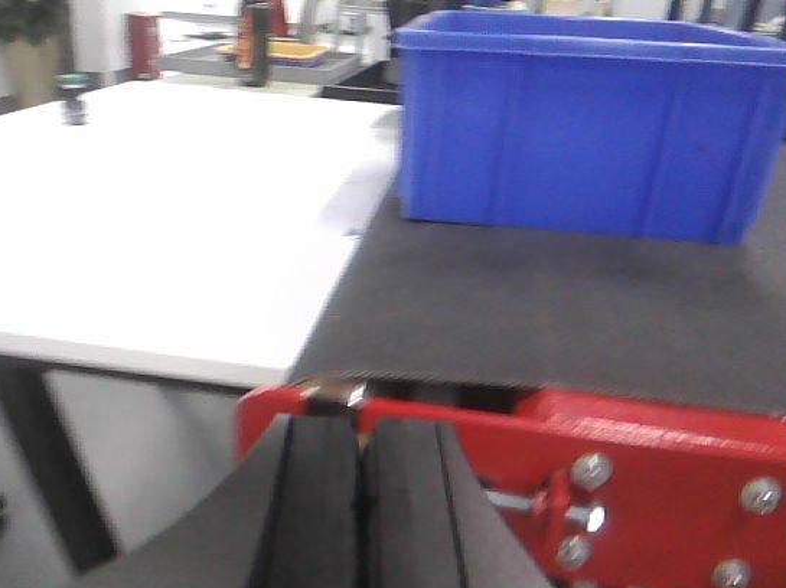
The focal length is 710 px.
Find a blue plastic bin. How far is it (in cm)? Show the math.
Location: (573, 123)
Edges: (404, 109), (781, 138)
Size in the image = √((781 - 404)² + (138 - 109)²) = 378 px
Physical size ≈ 31.7 cm
Depth = focal length · physical size / size in the image = 710 · 31.7 / 378 = 59.5 cm
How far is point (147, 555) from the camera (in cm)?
7.8
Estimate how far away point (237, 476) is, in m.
0.101
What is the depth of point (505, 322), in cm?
49.2
